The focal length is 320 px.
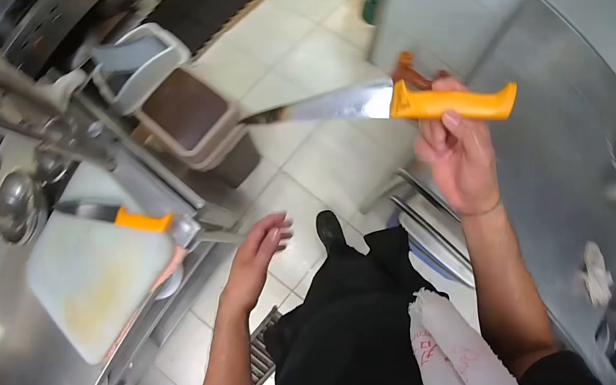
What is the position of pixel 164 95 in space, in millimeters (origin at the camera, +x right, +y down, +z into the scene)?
(-456, -331, 939)

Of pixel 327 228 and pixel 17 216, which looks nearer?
pixel 17 216

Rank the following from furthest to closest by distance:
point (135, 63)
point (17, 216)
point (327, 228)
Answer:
point (327, 228) → point (135, 63) → point (17, 216)

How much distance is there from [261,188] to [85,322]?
102.9 cm

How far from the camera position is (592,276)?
60.2 centimetres

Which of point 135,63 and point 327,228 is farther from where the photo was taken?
point 327,228

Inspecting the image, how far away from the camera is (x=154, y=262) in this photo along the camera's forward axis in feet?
1.874

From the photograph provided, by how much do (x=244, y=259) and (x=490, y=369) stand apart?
0.374m

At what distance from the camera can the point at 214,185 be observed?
1476 millimetres

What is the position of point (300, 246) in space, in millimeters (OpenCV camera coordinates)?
(-32, 243, 1445)

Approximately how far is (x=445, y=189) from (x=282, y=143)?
118.9 cm

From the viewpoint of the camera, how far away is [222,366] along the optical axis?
0.410 meters

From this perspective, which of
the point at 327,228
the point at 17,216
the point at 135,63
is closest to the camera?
the point at 17,216

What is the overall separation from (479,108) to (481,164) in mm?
58

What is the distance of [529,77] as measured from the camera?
84.4 centimetres

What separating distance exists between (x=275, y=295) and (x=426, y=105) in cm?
127.0

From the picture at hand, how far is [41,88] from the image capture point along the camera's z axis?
0.588m

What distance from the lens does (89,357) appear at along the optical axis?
55.7 cm

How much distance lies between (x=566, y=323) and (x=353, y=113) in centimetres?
92.5

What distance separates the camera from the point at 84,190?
0.597m

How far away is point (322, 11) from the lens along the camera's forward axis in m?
1.522

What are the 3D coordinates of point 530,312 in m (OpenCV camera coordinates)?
(0.286, 0.138, 0.315)
